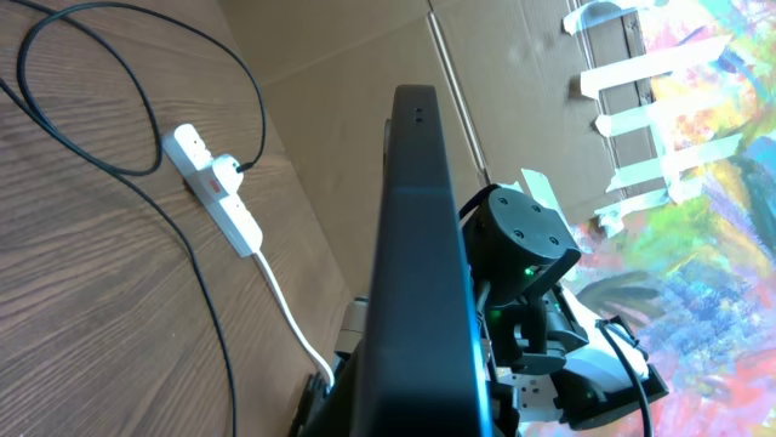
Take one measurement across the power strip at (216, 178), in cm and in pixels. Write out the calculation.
Actual span ≈ 20.0 cm
Edges: (179, 126), (261, 240)
Apparent span = √((261 − 179)² + (240 − 126)²) = 140 px
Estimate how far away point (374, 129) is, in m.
0.953
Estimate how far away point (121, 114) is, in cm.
45.6
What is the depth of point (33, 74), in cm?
36.4
